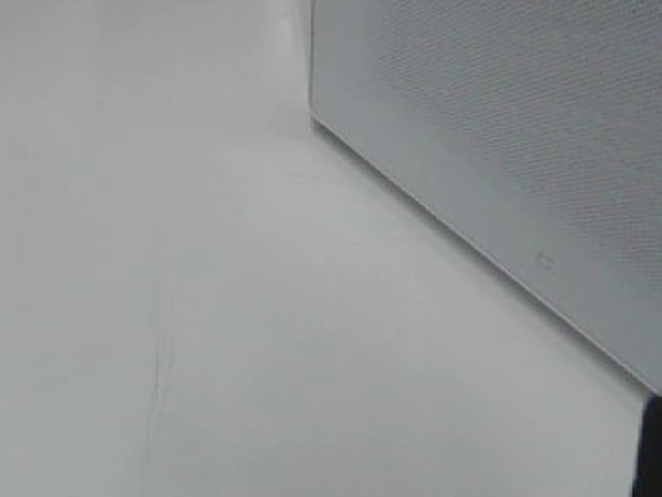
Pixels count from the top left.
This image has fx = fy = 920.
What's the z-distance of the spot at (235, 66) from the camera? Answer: 62.2cm or so.
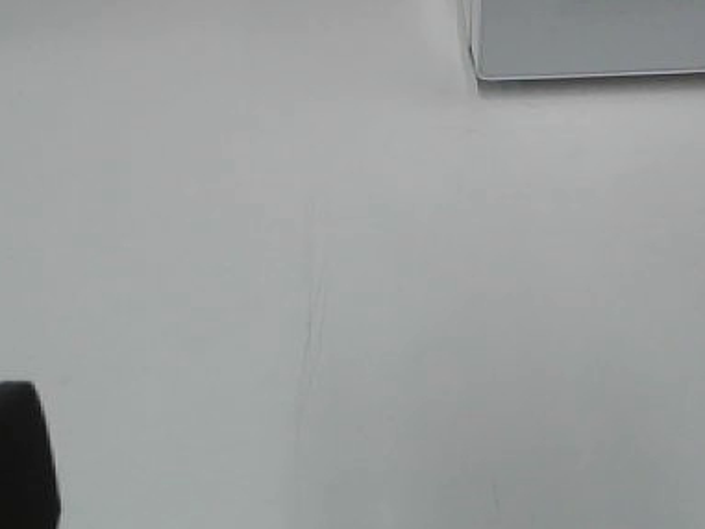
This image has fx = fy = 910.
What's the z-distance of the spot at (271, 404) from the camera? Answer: 42.9cm or so.
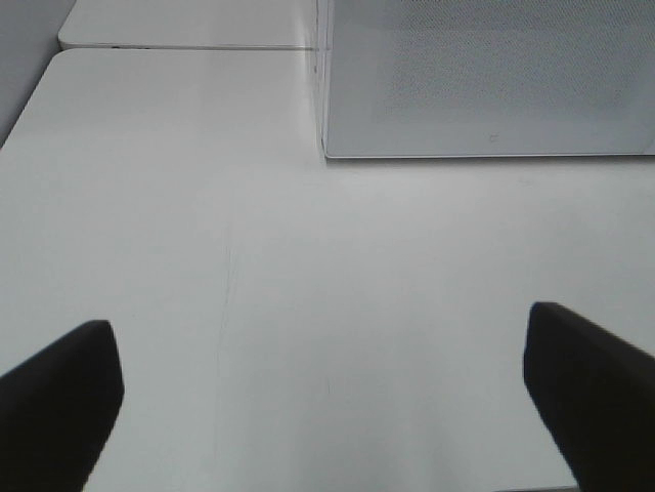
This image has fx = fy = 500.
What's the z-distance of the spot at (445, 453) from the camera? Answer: 35.5cm or so.
